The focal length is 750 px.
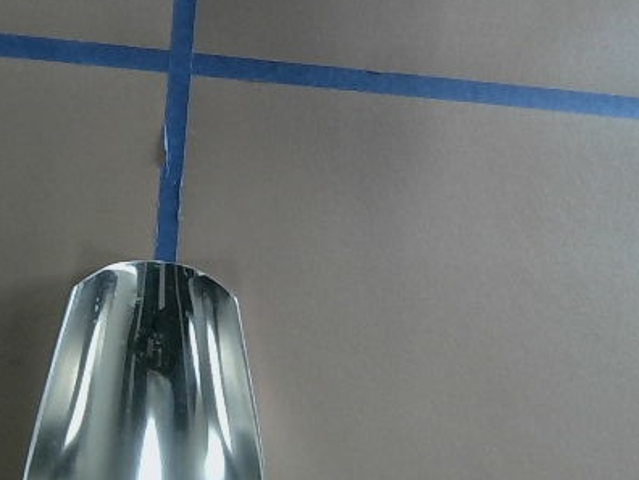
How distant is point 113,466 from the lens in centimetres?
30.0

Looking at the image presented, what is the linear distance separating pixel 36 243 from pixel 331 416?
0.155 m

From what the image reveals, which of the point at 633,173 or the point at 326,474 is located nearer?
the point at 326,474

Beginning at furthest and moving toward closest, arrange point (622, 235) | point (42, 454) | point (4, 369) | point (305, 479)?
point (622, 235)
point (305, 479)
point (4, 369)
point (42, 454)

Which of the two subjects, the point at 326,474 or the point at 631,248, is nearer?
the point at 326,474

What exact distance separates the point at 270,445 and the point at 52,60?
19.8cm

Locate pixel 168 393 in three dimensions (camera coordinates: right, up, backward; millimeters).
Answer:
(-64, -66, -312)

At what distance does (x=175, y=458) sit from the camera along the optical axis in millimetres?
309

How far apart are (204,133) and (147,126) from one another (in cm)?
2.5

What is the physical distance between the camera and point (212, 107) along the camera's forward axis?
335mm

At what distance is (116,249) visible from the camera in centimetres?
32.7

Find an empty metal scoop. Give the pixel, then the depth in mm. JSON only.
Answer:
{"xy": [146, 451], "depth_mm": 306}

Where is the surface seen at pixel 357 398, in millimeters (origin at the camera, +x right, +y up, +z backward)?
(18, -74, -347)

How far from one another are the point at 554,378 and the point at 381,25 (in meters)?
0.185

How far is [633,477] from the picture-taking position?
0.373 m

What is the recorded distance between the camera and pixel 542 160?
0.365m

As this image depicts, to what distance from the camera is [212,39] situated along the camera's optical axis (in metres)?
0.335

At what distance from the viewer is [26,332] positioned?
0.319 metres
